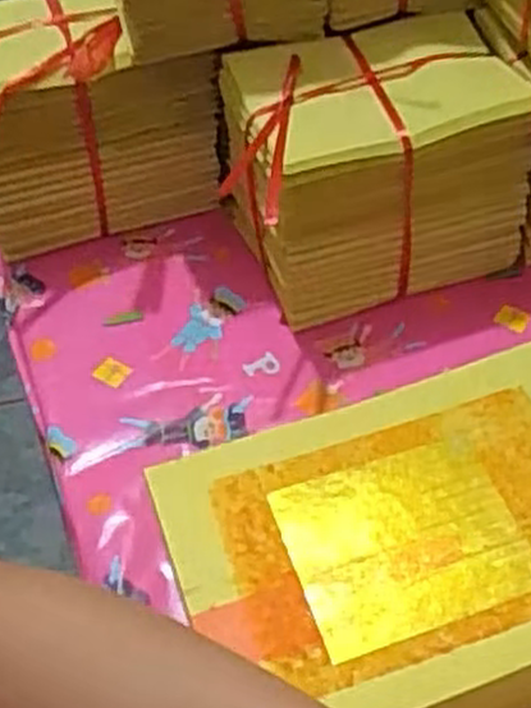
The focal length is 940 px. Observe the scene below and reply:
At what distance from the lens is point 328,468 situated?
0.476 meters

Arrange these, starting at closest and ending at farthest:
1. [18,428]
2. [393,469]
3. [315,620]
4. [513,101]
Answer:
1. [315,620]
2. [393,469]
3. [513,101]
4. [18,428]

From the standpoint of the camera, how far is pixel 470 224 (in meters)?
0.592

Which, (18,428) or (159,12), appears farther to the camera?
(18,428)

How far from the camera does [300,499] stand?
0.465 m

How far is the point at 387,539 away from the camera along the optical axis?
1.457 feet

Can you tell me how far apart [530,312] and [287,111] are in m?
0.203

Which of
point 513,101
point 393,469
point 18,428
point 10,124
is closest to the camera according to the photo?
point 393,469

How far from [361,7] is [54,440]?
325 mm

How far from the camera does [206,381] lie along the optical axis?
1.927ft

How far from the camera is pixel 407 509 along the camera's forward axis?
454 mm

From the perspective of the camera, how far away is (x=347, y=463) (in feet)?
1.569

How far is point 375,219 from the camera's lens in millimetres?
560

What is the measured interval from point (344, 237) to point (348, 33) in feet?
0.432

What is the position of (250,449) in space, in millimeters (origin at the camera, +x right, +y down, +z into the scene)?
(-8, 49, 485)

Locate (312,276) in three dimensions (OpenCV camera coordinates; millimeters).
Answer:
(30, -48, 583)

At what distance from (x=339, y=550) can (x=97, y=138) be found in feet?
1.068

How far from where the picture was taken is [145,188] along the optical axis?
0.652 meters

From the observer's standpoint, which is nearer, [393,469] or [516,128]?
[393,469]

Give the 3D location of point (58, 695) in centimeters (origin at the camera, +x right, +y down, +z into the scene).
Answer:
(-6.3, 10.4, 29.0)

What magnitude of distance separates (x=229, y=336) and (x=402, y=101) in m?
0.182

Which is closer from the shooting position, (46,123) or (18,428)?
(46,123)

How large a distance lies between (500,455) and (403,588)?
0.091 meters
